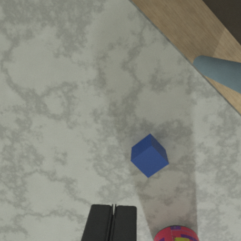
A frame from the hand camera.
Along the camera's viewing axis, the cube at (149, 156) is 203 millimeters out.
Measured from the camera, the closer of point (145, 221) and point (98, 9) is point (98, 9).
The camera sees point (79, 204) at a depth of 275 millimeters.
